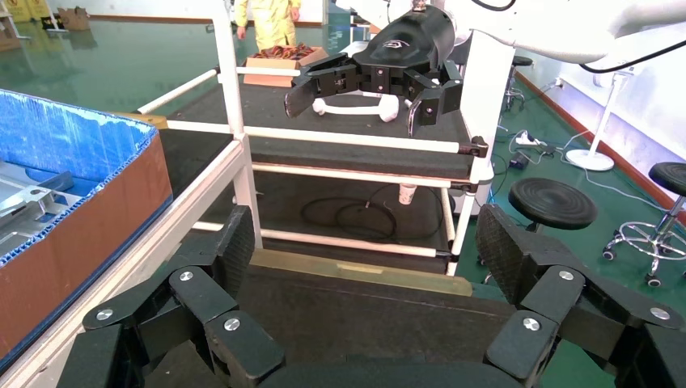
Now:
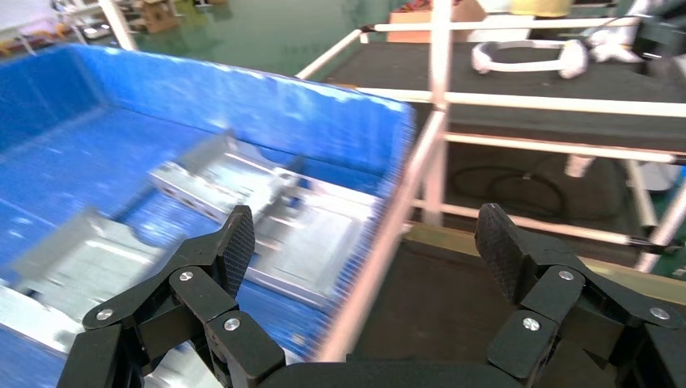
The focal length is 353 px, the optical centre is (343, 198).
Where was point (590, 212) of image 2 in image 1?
[414, 233]
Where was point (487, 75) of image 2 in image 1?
[324, 116]
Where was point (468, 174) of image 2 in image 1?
[319, 204]
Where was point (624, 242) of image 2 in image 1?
[434, 254]
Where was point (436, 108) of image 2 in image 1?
[234, 138]
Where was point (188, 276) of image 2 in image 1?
on the gripper
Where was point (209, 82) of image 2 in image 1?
out of view
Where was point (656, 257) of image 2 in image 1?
[455, 265]
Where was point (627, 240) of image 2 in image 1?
[435, 253]
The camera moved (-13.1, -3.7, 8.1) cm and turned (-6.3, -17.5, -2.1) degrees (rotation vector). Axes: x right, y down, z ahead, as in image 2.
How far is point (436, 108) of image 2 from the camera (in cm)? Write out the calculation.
Same point in image 1: (234, 138)
Lens distortion: small
Without the rotation = (234, 138) rotated by (6.3, 17.5, 2.1) degrees = (347, 99)
Disparity in x = 347 - 436 = -89 px
Pixels from centre = 347 - 343 = 4 px
Depth = (focal length * move right - pixels from centre * move ahead) / disparity = (353 * (-13.1) - 4 * 8.1) / (-89) = (-4624.3 - 32.4) / (-89) = -4656.7 / (-89) = 52.3 cm
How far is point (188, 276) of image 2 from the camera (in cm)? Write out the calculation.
Same point in image 1: it moves with the camera, so can't triangulate
Depth by eye ~ 10.6 cm
